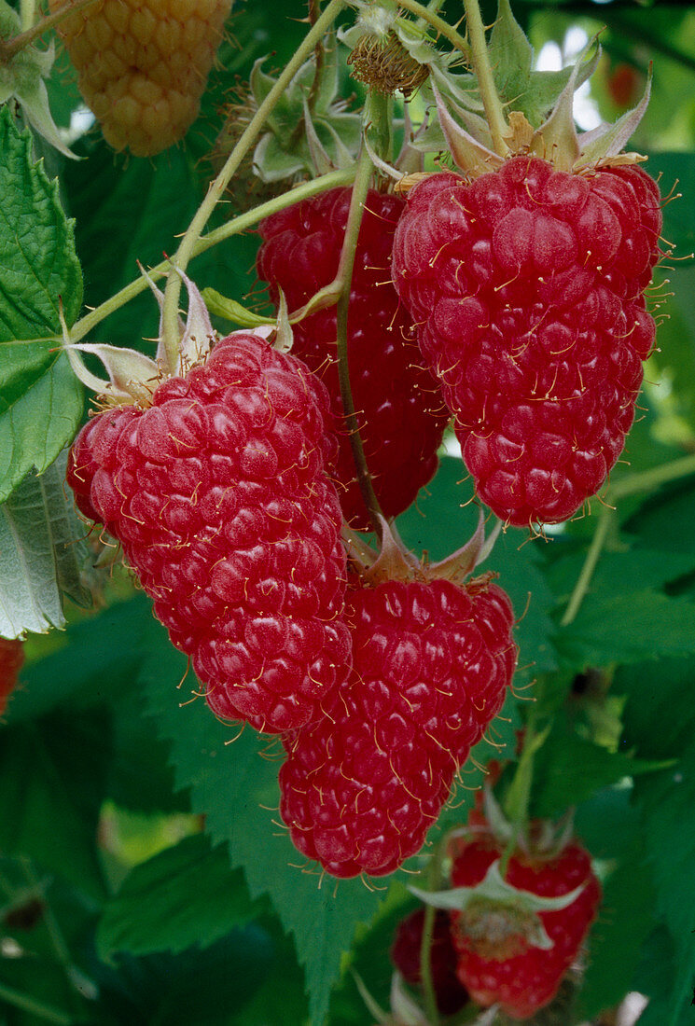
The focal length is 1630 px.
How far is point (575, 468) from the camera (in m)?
0.115
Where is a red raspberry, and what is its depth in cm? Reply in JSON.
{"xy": [231, 526], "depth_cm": 11.4}
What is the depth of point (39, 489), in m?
0.132
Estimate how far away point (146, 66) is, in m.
0.149
